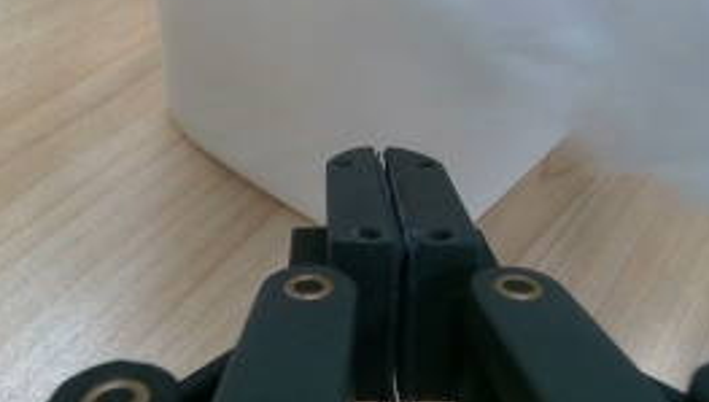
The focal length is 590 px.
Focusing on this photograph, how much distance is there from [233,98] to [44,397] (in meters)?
0.088

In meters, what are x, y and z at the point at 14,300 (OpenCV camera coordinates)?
(-0.087, 0.025, 0.146)

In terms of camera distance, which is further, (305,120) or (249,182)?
(249,182)

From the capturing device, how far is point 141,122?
181 mm

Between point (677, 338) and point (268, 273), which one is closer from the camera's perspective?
point (268, 273)

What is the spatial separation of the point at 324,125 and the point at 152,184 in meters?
0.061

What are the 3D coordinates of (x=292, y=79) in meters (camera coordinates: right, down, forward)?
(-0.015, -0.028, 0.138)

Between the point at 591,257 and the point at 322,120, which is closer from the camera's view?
the point at 322,120

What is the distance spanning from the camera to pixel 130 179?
6.74 inches

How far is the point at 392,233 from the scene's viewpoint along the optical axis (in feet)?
0.285

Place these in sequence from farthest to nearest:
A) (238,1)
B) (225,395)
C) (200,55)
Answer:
(200,55) > (238,1) > (225,395)

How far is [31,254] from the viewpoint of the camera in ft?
0.502

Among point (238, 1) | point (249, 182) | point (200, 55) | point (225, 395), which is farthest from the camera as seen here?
point (249, 182)

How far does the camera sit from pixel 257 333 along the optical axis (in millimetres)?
69

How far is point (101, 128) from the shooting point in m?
0.177

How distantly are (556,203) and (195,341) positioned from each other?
131 millimetres

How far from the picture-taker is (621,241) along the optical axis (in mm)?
207

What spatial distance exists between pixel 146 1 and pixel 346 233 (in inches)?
6.26

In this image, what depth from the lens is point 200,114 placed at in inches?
6.73

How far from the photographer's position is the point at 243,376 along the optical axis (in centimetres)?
6.1

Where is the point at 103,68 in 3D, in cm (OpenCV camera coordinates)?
(-8.1, -4.3, 18.8)

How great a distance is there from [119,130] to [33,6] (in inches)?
2.25

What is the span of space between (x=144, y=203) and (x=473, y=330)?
121 mm
